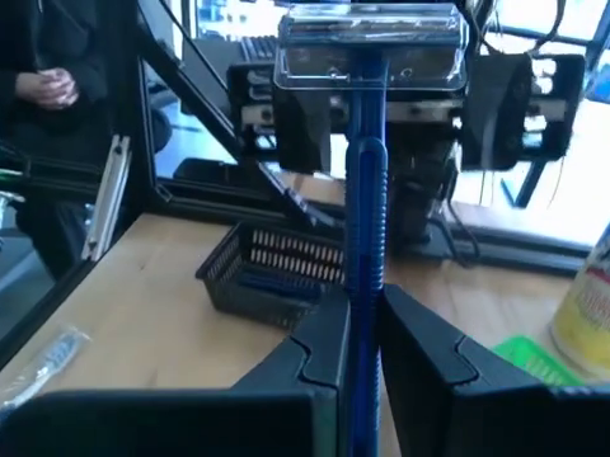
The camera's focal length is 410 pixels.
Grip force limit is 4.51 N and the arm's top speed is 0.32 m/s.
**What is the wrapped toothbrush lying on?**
the wooden table

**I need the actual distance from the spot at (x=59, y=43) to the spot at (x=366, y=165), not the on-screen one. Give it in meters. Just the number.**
1.386

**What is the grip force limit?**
4.51 N

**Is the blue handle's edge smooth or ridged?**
ridged

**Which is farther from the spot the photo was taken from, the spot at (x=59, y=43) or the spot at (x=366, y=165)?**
spot at (x=59, y=43)

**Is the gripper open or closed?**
closed on a blue handle

